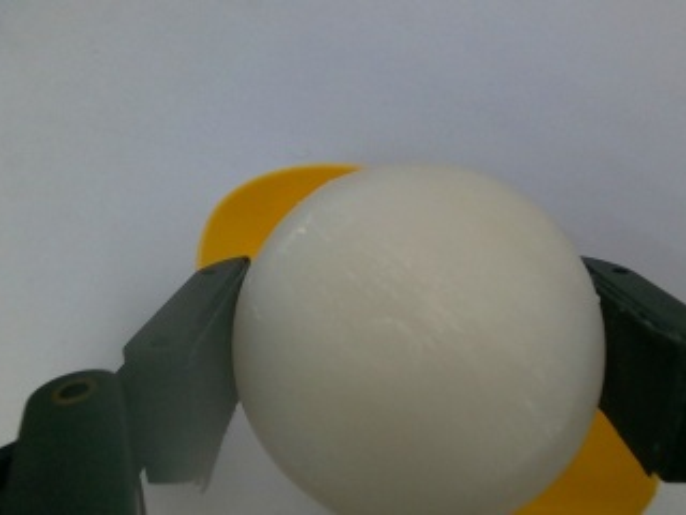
Guess how far the spot at pixel <586, 385> is from the lens. Answer in millimeters. A rough figure will do. 67 millimeters
Point to a white ball. <419, 335>
